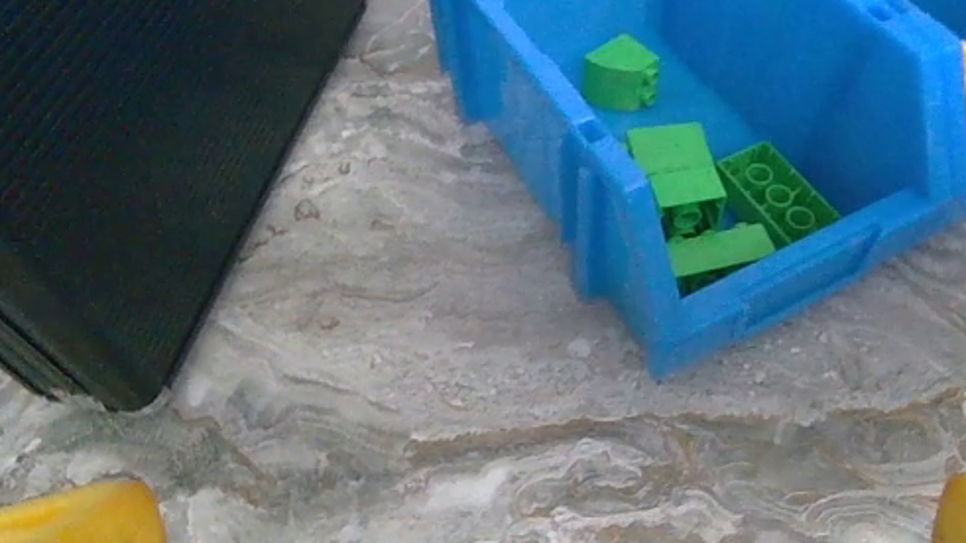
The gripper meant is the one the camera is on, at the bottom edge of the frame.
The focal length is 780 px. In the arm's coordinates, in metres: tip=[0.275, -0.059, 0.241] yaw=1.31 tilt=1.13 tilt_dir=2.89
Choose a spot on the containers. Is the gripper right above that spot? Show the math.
Containers: pixel (799, 54)
Going straight down, the gripper lands: below the image
Error right in the image ~ 0.124 m
Error up in the image ~ 0.277 m
Image right, in the arm's axes = (cos(yaw), sin(yaw)) = (cos(1.31), sin(1.31)) = (0.258, 0.966)
Image up, in the arm's axes = (-sin(yaw), cos(yaw)) = (-0.966, 0.258)
Move = error right * image right + error up * image up = 0.124 * (0.258, 0.966) + 0.277 * (-0.966, 0.258) = (-0.236, 0.191) m
Target = tip + move = (0.275, -0.059) + (-0.236, 0.191) = (0.039, 0.132) m
Length of the move = sqrt((-0.236)**2 + 0.191**2) = 0.304 m
Lined up (within 0.02 m)? 0.304 >= 0.02, so no
